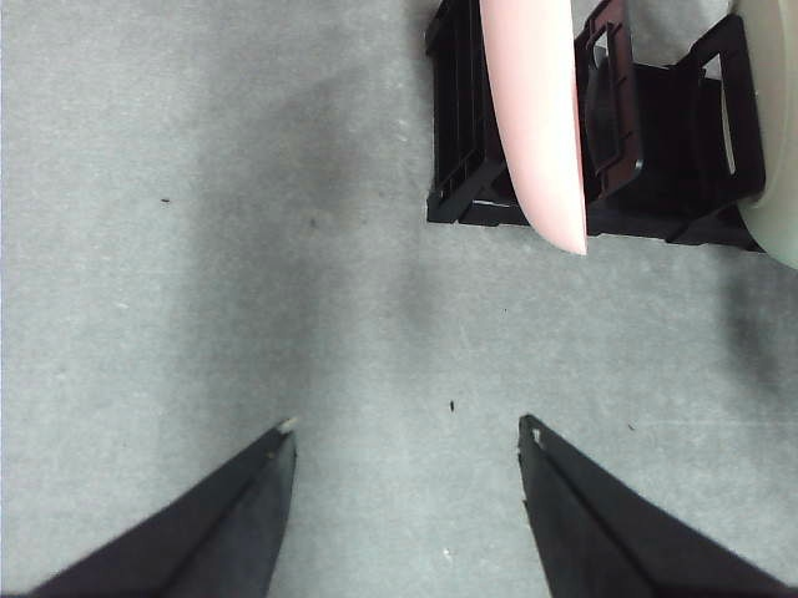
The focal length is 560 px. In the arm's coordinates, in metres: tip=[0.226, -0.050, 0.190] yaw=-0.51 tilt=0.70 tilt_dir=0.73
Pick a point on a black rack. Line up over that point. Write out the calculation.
Black rack: pixel (661, 175)
Where the gripper would land: (318, 457)
Gap right in the picture ≈ 0.201 m
Gap up in the picture ≈ 0.170 m
Picture right, in the arm's axes = (cos(yaw), sin(yaw)) = (cos(-0.51), sin(-0.51)) = (0.873, -0.488)
Picture up, in the arm's axes = (-sin(yaw), cos(yaw)) = (0.488, 0.873)
Move = gap right × picture right + gap up × picture up = 0.201 × (0.873, -0.488) + 0.170 × (0.488, 0.873) = (0.258, 0.050) m
New position = tip + move = (0.226, -0.050) + (0.258, 0.050) = (0.484, 0.000) m
Length of the move = √(0.258² + 0.050²) = 0.263 m
Lined up to begin with (within 0.02 m)? 0.263 ≥ 0.02, so no
